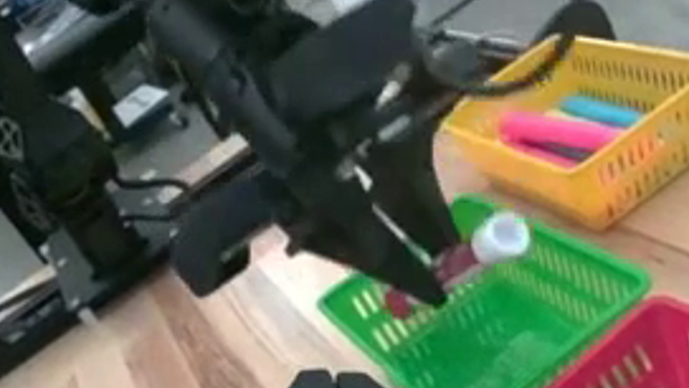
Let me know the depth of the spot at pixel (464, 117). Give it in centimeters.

That's 59.3 centimeters.

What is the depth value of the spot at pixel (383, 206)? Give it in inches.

Around 15.4 inches.

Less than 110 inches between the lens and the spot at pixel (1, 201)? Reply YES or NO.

YES

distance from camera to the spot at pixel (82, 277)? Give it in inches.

Its depth is about 28.7 inches.

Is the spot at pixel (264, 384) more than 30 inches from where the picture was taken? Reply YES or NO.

NO

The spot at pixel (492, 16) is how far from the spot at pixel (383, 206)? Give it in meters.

Around 2.802 meters.

